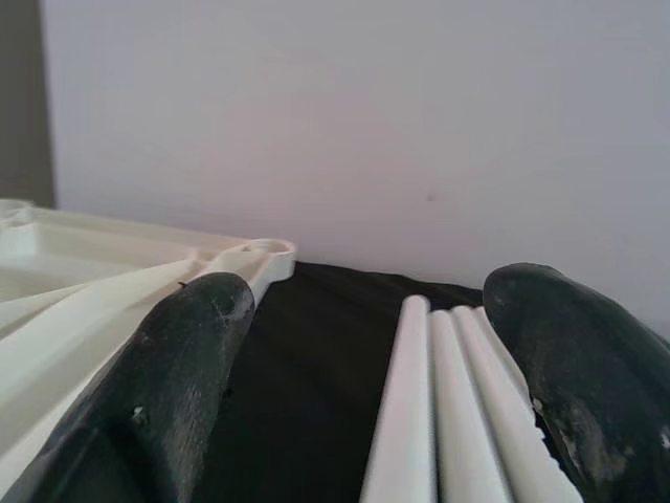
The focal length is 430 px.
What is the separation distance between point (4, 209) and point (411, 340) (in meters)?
0.49

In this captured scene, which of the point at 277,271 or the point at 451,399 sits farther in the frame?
the point at 277,271

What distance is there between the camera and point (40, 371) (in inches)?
10.89

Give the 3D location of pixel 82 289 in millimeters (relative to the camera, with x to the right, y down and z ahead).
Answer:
(-209, 36, 348)

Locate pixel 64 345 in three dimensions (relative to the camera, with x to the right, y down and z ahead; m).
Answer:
(-0.194, 0.071, 0.303)

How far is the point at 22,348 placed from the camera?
0.28 m

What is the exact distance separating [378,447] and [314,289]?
26.3 centimetres

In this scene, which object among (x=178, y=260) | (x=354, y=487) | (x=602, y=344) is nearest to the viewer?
(x=602, y=344)

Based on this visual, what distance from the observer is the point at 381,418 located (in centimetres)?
29.1

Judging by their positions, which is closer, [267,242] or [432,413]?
[432,413]

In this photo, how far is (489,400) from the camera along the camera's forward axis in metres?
0.32

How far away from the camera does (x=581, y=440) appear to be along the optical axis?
0.219 feet

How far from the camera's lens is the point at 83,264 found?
461 mm

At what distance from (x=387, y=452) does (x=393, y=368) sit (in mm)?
109

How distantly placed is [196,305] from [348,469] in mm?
218

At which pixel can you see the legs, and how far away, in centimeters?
(440, 420), 29.3 centimeters

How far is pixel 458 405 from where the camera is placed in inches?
12.21

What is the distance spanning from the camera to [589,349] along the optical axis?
6.7 centimetres
